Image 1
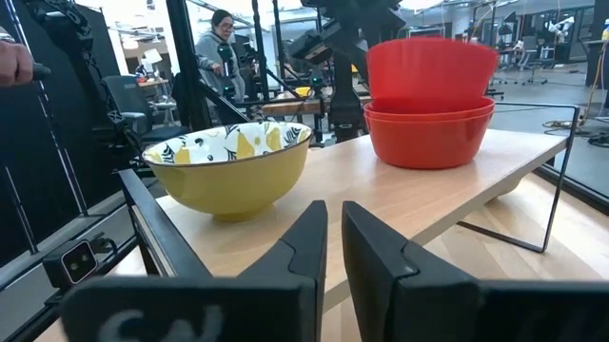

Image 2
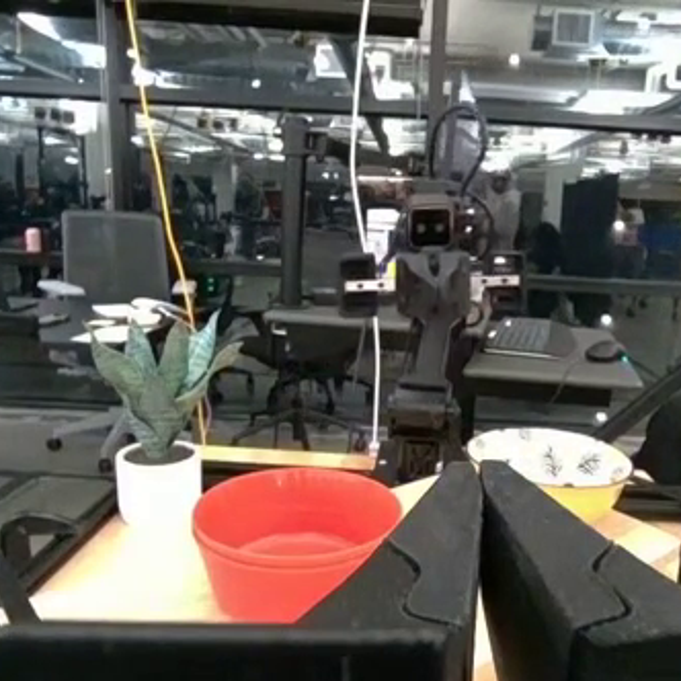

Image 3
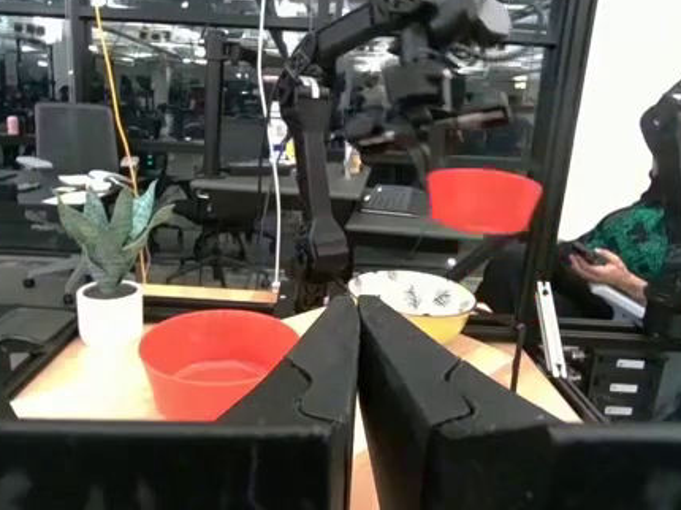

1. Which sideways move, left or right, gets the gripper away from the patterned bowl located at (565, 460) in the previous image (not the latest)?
left
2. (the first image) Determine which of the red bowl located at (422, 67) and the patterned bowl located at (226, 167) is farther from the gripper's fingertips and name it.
the red bowl
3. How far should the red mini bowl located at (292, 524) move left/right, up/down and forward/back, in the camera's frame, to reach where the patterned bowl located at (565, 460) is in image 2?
right: 20.3 centimetres, up: 3.1 centimetres, forward: 9.0 centimetres
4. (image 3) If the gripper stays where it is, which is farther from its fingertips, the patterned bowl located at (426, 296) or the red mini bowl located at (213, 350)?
the patterned bowl
